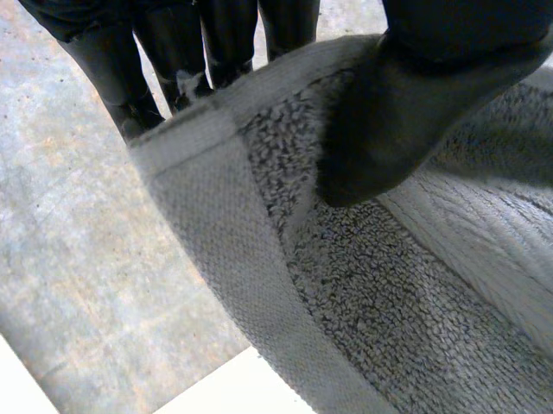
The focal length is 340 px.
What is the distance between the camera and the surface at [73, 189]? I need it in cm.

52.7

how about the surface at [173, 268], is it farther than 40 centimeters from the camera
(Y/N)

Y

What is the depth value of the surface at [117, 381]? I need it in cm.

50.5

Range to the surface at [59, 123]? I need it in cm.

51.1

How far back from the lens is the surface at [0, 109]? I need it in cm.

48.7

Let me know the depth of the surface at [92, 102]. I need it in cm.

52.1

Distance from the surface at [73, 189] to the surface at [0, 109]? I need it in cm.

14.6

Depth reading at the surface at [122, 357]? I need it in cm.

53.2

